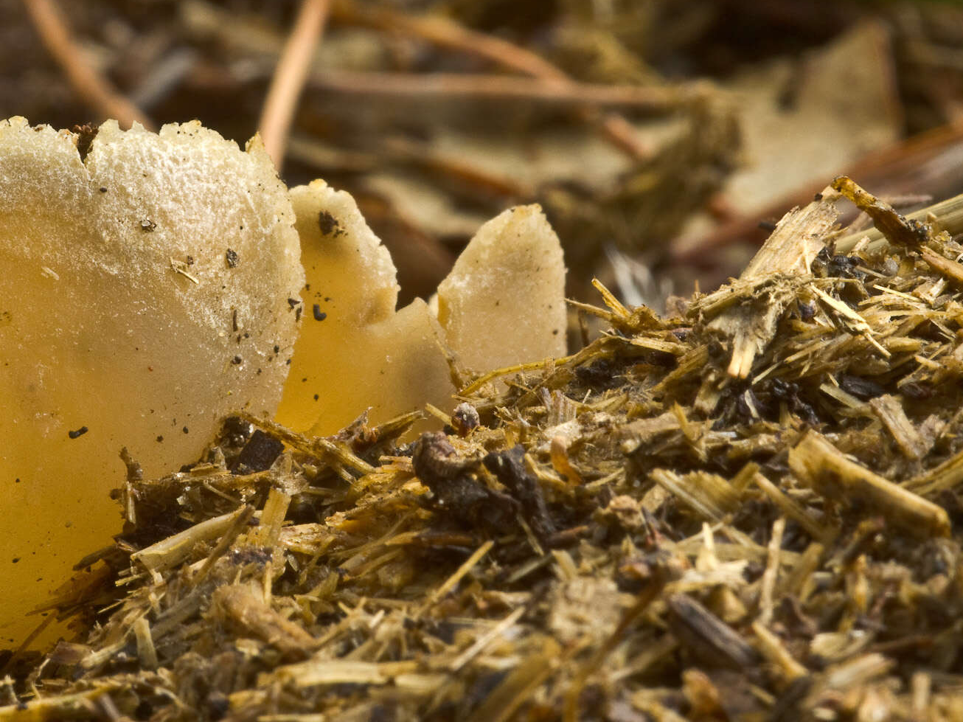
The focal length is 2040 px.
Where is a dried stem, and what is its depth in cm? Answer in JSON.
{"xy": [495, 90], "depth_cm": 17.3}
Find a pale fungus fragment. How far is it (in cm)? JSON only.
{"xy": [68, 349], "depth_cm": 10.6}
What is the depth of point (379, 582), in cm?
10.4
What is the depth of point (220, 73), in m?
0.181
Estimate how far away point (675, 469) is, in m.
0.104
